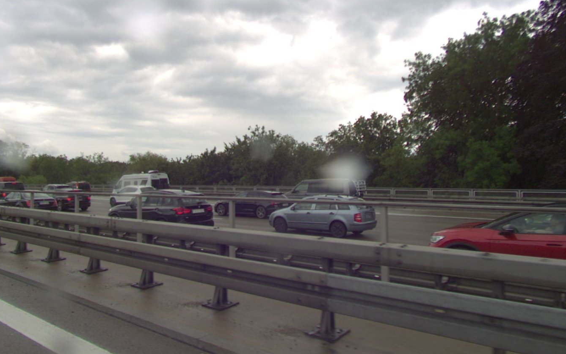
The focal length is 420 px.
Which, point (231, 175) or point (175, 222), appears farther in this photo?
point (231, 175)

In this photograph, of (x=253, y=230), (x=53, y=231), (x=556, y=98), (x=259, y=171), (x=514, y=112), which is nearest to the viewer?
(x=53, y=231)

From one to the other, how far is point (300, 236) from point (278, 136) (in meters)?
38.3

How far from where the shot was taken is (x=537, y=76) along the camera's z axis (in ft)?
105

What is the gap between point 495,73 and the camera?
38.6 m

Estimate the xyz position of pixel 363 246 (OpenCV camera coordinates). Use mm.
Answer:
(2383, 2037, 13117)

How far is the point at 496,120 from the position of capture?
38.9 m

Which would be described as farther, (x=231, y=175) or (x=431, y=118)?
(x=231, y=175)

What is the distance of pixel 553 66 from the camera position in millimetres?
32146

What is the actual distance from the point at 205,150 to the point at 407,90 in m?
29.6

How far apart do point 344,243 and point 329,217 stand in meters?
1.54

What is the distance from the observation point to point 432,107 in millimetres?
39761

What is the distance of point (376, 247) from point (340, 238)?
1.98 meters

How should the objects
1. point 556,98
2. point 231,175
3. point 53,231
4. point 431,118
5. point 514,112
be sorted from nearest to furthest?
point 53,231, point 556,98, point 431,118, point 514,112, point 231,175

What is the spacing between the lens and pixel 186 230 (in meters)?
13.6

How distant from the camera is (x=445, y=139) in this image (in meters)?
34.9

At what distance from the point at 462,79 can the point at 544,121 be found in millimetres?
7240

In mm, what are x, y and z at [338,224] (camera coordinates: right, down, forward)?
(1878, 1576, 14786)

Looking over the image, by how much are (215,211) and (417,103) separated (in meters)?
28.6

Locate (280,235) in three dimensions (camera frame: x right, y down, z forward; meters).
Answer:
(-0.12, 2.07, 15.58)

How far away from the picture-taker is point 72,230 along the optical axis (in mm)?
12327

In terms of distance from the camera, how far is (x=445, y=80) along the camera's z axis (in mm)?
37260

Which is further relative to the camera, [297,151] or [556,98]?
[297,151]
